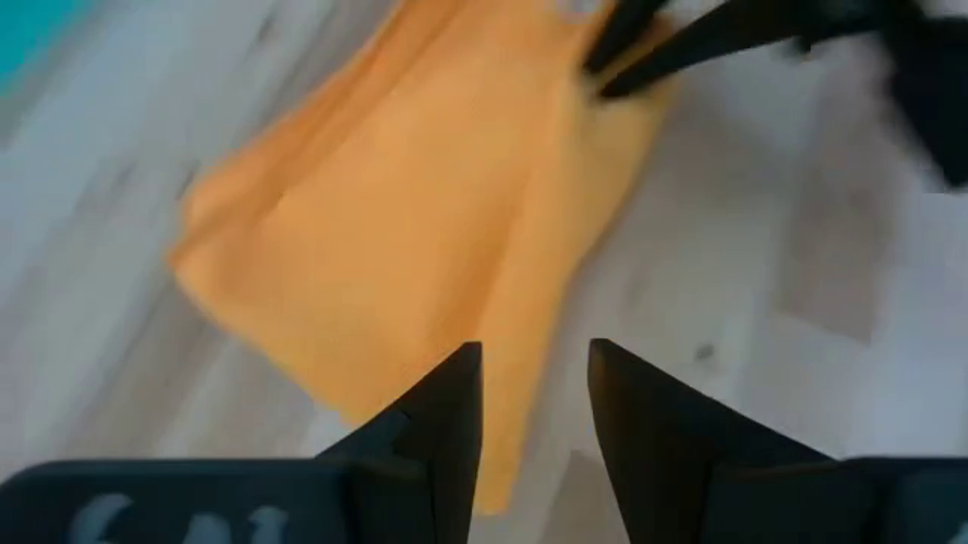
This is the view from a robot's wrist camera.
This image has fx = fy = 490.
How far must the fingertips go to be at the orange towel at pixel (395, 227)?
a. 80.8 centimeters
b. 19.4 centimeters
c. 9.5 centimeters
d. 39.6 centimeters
c.
